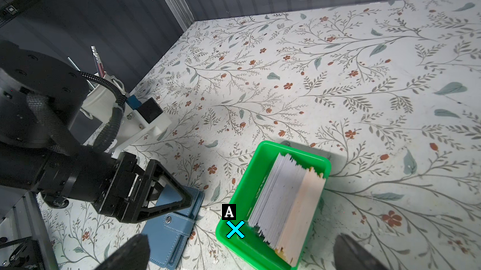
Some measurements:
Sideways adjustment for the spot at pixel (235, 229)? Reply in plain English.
For the spot at pixel (235, 229): 0.6 cm to the left.
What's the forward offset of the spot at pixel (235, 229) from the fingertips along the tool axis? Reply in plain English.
About 10.1 cm, forward only.
